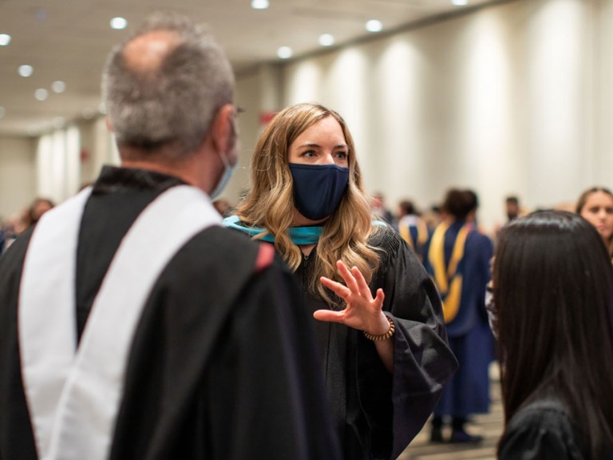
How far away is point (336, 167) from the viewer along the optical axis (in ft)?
8.50

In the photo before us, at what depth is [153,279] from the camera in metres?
1.36

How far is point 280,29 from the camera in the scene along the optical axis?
15.0 meters

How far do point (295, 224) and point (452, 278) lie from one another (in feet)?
15.3

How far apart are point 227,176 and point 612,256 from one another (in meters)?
3.39

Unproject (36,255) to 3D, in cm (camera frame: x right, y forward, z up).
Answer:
(-47, 149, -5)

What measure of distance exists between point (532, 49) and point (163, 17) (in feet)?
36.2

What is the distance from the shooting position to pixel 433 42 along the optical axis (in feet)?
46.2

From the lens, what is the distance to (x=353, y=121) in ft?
52.9

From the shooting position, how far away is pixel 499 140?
1297 centimetres

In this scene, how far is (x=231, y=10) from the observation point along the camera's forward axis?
44.4ft

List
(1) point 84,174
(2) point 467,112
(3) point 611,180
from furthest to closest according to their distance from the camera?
1. (1) point 84,174
2. (2) point 467,112
3. (3) point 611,180

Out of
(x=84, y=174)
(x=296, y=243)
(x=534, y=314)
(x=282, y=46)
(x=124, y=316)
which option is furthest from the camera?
(x=84, y=174)

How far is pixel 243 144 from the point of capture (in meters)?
19.2

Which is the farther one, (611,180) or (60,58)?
(60,58)

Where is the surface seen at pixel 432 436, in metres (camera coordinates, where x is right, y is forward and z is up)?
(1.01, 6.82, -1.66)

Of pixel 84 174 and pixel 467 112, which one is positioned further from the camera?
pixel 84 174

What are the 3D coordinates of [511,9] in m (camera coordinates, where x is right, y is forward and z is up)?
(3.04, 12.61, 3.27)

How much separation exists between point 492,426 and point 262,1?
7983mm

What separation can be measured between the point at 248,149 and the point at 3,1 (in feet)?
36.8

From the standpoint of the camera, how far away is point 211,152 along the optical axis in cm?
150

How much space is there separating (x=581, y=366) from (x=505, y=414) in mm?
196
